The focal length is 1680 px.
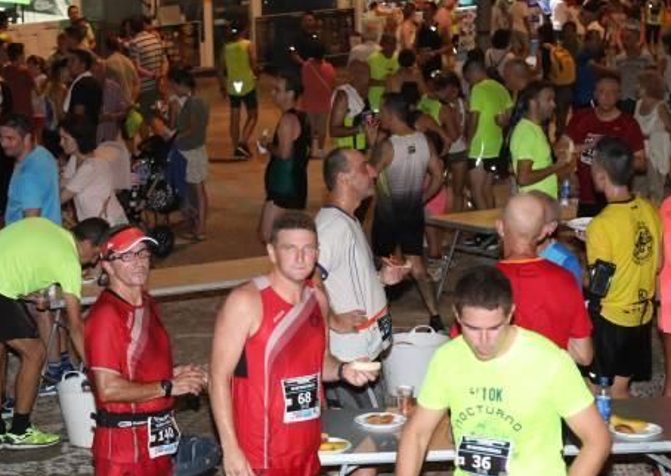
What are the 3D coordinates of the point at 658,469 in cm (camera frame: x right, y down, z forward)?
(160, 115, 835)

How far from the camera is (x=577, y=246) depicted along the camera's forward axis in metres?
12.9

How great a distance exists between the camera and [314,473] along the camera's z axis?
256 inches

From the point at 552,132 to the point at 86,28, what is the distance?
21.6ft

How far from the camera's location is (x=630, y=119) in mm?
13099

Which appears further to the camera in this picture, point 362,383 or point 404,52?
point 404,52

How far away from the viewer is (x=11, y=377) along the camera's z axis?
1113 cm

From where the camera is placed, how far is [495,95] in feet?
48.5

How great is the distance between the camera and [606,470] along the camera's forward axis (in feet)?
28.4

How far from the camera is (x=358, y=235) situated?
7932mm

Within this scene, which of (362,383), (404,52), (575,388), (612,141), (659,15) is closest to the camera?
(575,388)

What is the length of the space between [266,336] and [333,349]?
1664 mm

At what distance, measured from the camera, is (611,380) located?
28.9 feet

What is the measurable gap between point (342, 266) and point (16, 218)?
3.25 metres

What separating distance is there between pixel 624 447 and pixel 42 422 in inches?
168

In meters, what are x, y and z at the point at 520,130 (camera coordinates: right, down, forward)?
(1.35, -0.78, 12.28)

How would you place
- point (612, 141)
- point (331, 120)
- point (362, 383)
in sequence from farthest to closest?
1. point (331, 120)
2. point (612, 141)
3. point (362, 383)

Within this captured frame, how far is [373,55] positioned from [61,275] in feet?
35.7

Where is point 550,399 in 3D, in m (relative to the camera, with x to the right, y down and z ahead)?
(0.71, 0.53, 5.51)

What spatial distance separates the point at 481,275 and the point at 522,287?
1.56 metres

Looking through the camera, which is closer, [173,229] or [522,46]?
[173,229]

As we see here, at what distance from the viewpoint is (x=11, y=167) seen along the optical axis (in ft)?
51.0

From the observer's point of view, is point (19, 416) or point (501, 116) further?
point (501, 116)
